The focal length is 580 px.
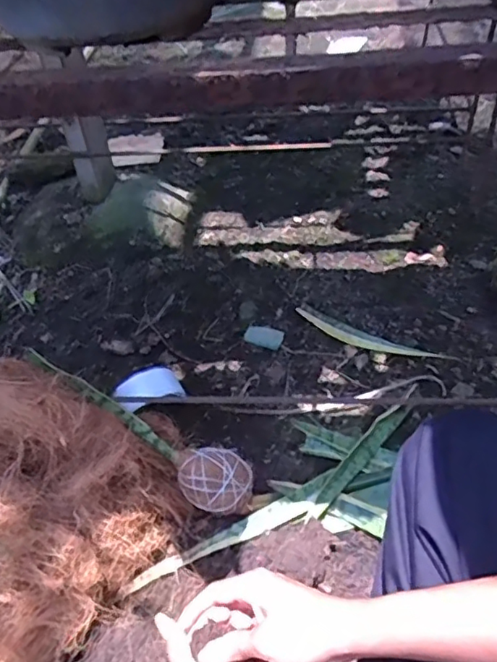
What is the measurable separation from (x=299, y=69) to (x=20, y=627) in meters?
0.518

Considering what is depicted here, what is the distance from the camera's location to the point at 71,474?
0.586 meters

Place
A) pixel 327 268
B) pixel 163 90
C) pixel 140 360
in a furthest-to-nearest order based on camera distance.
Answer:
1. pixel 327 268
2. pixel 140 360
3. pixel 163 90

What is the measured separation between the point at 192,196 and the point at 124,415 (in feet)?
1.970

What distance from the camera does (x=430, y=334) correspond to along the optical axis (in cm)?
83.3

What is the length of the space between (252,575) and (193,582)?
0.570 ft

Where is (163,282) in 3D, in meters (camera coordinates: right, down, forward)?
(-0.140, -0.080, 0.949)

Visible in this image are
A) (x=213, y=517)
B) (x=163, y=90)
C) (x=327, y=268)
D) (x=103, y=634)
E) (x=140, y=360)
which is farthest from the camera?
(x=327, y=268)

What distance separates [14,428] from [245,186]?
0.721m

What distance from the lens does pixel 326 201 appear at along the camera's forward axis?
1061 mm

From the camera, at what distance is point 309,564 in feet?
1.864

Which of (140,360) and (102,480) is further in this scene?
(140,360)

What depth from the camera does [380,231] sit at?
0.977m

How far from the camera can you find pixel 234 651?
0.438m

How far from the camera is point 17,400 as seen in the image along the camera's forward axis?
0.527 metres

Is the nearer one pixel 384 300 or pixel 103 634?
pixel 103 634

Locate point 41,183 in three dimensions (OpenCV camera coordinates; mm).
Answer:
(-409, -293, 1155)

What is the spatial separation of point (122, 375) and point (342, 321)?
12.99 inches

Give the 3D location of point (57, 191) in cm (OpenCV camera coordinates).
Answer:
(-34.9, -25.5, 106.7)

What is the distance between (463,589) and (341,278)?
0.591 meters

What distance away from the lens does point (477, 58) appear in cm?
32.5

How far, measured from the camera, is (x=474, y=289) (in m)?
0.873

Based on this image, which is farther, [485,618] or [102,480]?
[102,480]
